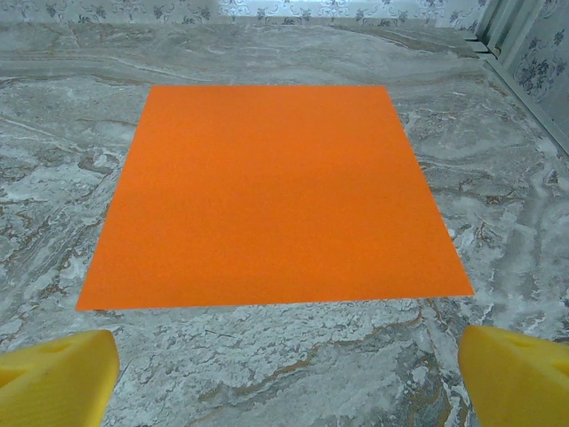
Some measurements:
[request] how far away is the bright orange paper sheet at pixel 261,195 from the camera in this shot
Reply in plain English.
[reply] Somewhere near 21.3 centimeters.
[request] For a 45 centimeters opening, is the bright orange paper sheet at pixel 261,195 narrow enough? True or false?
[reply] true
